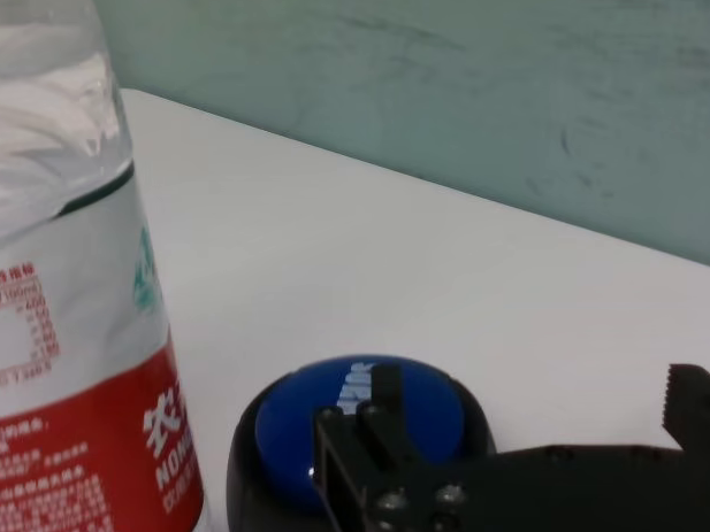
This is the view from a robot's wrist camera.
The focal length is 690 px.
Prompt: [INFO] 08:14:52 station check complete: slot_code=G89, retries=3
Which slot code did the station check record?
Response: G89

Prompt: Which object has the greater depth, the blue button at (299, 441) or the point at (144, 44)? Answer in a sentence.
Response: The point at (144, 44) is the more distant one.

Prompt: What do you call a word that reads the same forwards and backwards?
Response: A palindrome

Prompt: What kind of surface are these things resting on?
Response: They are resting on a plain, smooth white surface.

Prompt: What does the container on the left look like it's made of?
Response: It looks like it's made of clear plastic, with a printed label wrapped around it.

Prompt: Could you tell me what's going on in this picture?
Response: A clear bottle with a red and white label stands on the left, next to a round object with a blue top and a black rim. Dark gripper parts reach in from the lower right, and a scuffed greenish wall or panel runs behind the white surface.

